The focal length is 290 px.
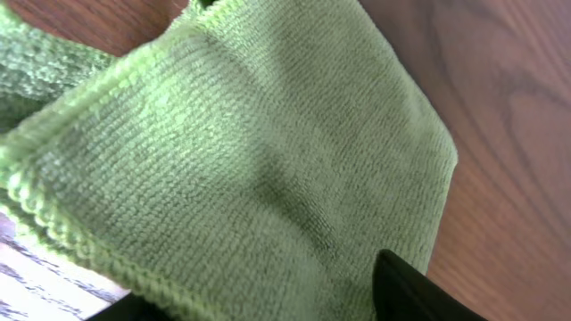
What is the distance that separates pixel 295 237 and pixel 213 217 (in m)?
0.033

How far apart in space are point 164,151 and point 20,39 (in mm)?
74

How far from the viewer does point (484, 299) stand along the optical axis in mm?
192

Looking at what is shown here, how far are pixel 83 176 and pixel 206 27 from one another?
0.062 meters

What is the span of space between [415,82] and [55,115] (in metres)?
0.167

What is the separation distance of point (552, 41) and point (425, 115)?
0.139m

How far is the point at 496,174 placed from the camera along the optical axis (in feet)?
0.622

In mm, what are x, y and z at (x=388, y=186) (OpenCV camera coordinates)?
(46, 12, 132)

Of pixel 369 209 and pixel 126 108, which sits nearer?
pixel 126 108

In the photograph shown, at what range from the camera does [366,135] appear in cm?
13.0

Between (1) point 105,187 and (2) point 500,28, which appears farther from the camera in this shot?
(2) point 500,28

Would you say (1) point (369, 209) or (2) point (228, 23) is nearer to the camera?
(2) point (228, 23)

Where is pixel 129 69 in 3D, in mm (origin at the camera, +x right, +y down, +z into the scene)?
(-49, -28, 89)

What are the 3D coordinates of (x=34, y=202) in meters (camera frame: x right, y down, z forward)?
(-0.064, 0.011, 0.073)

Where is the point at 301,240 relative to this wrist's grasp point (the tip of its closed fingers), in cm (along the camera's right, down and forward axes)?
(0.6, -0.4, 1.4)

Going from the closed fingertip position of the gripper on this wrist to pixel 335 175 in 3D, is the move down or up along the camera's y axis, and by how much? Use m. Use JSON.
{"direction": "up", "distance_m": 0.028}

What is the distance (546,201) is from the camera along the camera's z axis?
8.09 inches

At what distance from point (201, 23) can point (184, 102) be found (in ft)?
0.097

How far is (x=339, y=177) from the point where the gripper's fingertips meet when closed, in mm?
45

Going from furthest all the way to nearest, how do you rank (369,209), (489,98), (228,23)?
(489,98) → (369,209) → (228,23)

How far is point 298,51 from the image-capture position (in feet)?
0.385

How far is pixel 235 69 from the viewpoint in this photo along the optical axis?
4.10 inches

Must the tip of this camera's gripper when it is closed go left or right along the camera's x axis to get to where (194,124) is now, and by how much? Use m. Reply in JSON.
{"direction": "left", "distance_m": 0.030}

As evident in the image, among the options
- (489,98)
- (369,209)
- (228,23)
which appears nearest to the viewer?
(228,23)

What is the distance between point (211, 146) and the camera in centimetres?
9.9

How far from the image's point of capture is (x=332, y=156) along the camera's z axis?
12.3 centimetres

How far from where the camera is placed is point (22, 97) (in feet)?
0.335
